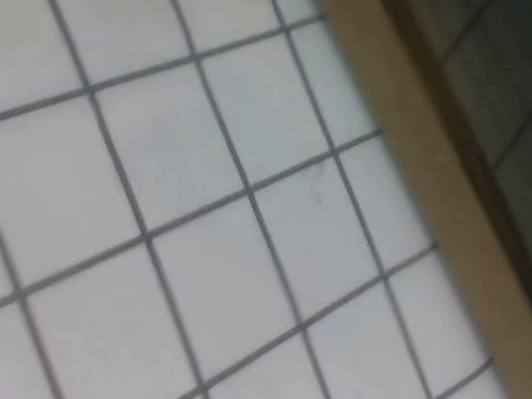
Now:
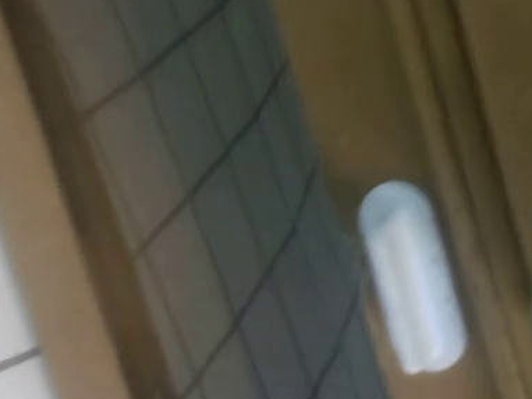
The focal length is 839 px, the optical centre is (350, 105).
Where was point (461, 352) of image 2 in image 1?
out of view
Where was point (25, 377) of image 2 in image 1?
[374, 148]
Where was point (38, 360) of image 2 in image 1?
[380, 137]
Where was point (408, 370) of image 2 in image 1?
out of view
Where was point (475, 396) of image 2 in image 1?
out of view
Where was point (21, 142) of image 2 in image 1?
out of view
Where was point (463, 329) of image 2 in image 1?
out of view
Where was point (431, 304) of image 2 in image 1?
out of view
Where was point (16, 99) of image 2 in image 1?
out of view
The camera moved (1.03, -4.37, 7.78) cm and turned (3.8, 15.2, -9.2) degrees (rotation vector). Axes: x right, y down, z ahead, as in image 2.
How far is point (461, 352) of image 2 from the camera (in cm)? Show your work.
In image 1: out of view, so can't triangulate
Depth by eye ≈ 17.5 cm
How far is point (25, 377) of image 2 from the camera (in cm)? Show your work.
In image 1: (374, 148)
Lens distortion: small
With the camera's turn undone = (374, 148) rotated by (-3.8, -15.2, 9.2) degrees = (136, 191)
Shift in y = 191 - 377 = -186 px
Pixels from centre = 191 - 105 = 86 px
Depth = (focal length * move down - pixels from centre * move ahead) / shift = (839 * (-4.37) - 86 * 7.78) / (-186) = (-3666.43 - 669.08) / (-186) = -4335.51 / (-186) = 23.3 cm
